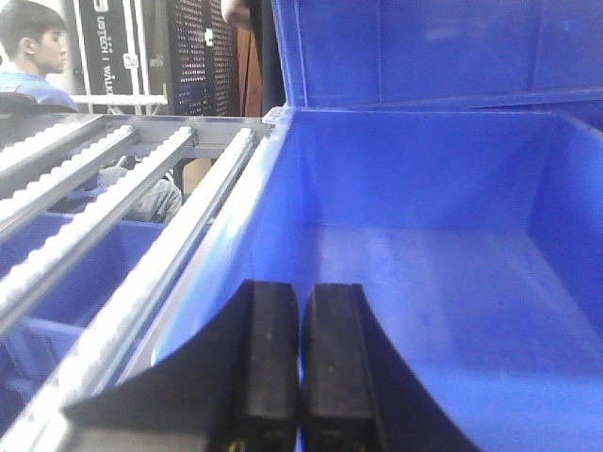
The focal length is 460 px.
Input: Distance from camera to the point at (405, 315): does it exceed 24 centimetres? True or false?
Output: True.
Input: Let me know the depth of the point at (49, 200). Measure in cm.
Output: It's roughly 81.1 centimetres from the lens.
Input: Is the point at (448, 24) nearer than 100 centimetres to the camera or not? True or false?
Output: True.
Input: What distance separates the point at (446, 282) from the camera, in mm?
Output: I'd say 531 millimetres.
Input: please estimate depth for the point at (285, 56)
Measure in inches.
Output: Close to 23.6 inches.
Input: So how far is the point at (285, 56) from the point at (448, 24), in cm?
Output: My estimate is 20.0 centimetres.
